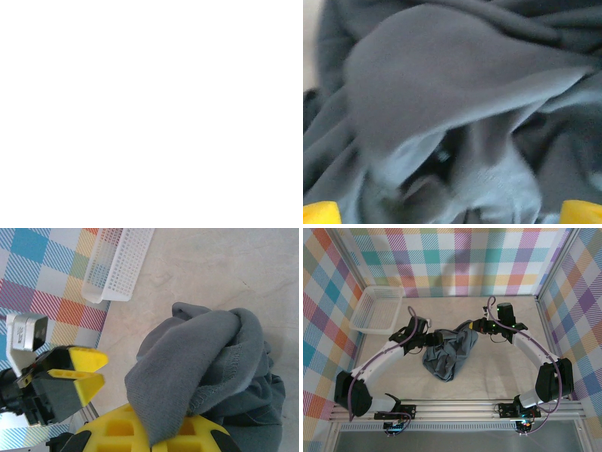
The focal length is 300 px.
Along the camera's viewing axis, the t-shirt at (460,96) is 150 mm out.
In the wrist camera image, pointing straight at the t-shirt at (460,96) requires the gripper to move up.
The off-center distance of the t-shirt at (460,96) from the gripper centerline is 6 mm to the right.
